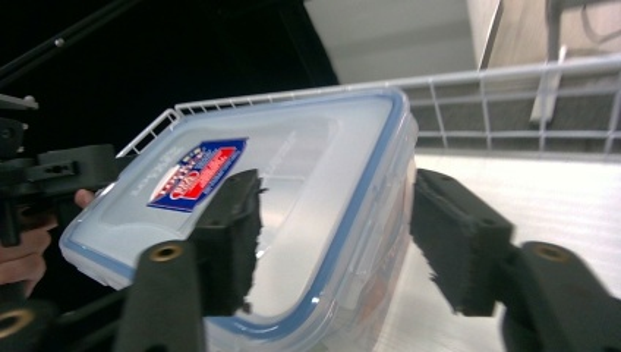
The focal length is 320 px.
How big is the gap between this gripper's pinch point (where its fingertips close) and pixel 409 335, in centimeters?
26.3

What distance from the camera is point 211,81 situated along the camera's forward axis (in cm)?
104.4

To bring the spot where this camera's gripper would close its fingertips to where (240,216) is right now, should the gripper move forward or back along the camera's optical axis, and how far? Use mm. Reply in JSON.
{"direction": "back", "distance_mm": 30}

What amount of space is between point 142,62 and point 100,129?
0.223 meters

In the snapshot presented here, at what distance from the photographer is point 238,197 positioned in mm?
89

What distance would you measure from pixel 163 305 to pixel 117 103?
99.0 centimetres

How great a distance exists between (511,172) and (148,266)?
41.0 cm

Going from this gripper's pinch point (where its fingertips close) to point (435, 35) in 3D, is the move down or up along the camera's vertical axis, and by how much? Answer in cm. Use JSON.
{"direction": "up", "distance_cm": 35.9}

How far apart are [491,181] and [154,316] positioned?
0.406 m

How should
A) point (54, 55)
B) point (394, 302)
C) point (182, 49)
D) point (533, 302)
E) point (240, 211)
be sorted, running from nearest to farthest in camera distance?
point (533, 302)
point (240, 211)
point (394, 302)
point (54, 55)
point (182, 49)

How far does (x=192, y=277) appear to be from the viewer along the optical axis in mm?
63

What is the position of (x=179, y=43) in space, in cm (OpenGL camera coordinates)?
(-39.1, 40.2, -95.3)

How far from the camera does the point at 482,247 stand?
0.073 metres

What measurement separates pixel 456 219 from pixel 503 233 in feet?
0.034

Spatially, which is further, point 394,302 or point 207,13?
point 207,13

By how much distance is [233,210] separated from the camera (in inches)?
3.26

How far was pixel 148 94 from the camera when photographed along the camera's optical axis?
925mm

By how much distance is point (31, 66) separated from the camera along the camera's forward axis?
73.7cm

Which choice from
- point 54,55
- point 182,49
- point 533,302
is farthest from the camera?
point 182,49

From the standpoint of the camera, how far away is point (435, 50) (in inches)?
32.05

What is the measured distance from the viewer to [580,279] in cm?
6.1

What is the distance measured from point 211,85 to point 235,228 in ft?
3.485

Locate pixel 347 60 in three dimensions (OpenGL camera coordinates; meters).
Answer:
(0.118, 0.352, -0.965)

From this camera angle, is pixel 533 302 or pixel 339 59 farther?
pixel 339 59

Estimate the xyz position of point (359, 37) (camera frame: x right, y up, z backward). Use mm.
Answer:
(141, 390, -887)

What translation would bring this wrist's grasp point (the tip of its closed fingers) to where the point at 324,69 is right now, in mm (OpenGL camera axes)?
(39, 348, -896)

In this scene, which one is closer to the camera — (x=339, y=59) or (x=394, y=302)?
(x=394, y=302)
